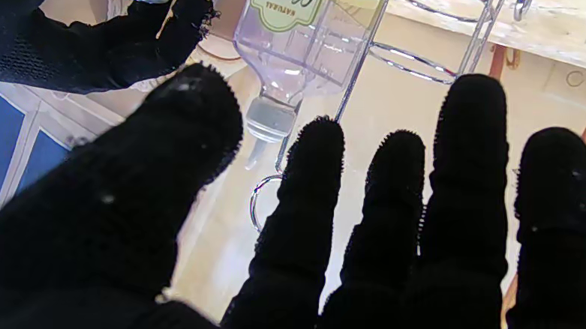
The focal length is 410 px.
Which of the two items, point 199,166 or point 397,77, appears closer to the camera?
point 199,166

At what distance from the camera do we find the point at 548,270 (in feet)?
0.294

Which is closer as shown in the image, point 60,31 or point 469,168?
point 469,168

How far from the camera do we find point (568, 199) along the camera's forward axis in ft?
0.298

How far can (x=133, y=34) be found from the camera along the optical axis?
268 mm

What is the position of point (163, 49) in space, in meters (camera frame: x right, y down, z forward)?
(-0.080, -0.073, 0.265)

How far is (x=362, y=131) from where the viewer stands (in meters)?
0.438

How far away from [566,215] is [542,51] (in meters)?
0.298

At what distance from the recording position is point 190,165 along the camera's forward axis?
0.239ft

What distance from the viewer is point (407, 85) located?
0.422 m

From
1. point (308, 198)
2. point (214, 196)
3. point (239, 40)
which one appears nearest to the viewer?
point (308, 198)

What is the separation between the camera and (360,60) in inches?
7.47

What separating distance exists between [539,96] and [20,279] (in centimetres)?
41.0

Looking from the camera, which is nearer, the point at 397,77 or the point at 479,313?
the point at 479,313

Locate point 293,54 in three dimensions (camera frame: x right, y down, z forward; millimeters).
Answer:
(0, -44, 162)

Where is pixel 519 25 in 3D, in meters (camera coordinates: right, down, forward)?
(0.171, -0.105, 0.289)

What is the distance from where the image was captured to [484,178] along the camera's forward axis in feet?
0.326

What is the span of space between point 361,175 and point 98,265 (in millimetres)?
389

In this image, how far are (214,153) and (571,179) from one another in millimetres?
82

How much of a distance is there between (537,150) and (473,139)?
16 mm

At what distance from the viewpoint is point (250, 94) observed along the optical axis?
0.494 meters

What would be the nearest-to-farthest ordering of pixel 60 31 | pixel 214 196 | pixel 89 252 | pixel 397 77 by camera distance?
1. pixel 89 252
2. pixel 60 31
3. pixel 397 77
4. pixel 214 196

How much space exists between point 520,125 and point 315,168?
320 mm
